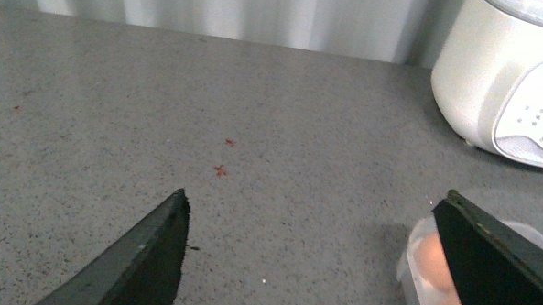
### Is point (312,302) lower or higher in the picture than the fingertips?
Lower.

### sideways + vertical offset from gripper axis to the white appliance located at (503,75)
8.9 in right, 2.9 in down.

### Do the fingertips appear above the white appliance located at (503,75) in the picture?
No.

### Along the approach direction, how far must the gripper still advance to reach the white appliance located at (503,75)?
Approximately 11.0 in.

